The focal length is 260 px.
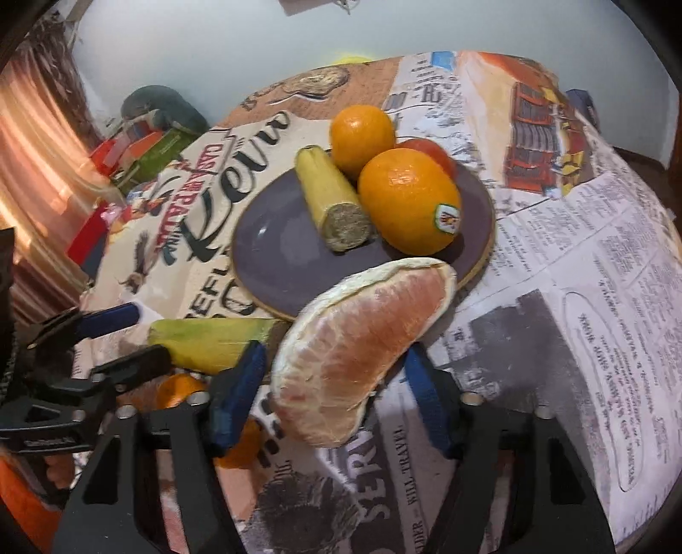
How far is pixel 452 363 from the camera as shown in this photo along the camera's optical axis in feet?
0.382

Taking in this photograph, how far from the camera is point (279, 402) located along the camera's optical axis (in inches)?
3.97

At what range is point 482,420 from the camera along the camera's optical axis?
0.201 ft

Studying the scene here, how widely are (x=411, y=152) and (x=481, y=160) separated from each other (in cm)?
12.2

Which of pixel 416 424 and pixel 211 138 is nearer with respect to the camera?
pixel 416 424

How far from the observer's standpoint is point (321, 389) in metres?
0.101

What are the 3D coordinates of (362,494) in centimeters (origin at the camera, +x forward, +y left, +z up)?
(9.1, -1.3, -9.7)

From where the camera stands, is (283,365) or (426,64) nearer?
(283,365)

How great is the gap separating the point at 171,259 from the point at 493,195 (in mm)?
307

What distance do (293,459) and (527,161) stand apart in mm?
287

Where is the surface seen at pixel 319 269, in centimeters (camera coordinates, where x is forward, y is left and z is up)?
(17.1, 0.9, 0.8)

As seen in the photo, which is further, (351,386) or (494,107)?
(494,107)

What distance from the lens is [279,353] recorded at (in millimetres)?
105

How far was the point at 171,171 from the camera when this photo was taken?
1.106ft

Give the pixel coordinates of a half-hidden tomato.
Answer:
(431, 151)

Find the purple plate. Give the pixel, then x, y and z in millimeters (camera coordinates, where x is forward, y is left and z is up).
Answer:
[273,255], at (185, 43, 19)

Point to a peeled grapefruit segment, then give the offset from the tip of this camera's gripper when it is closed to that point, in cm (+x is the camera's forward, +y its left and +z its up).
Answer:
[362, 350], offset (-2.7, -1.1, 1.0)

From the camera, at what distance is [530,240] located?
136 millimetres

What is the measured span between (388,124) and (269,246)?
0.428 ft

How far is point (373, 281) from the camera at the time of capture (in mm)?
107
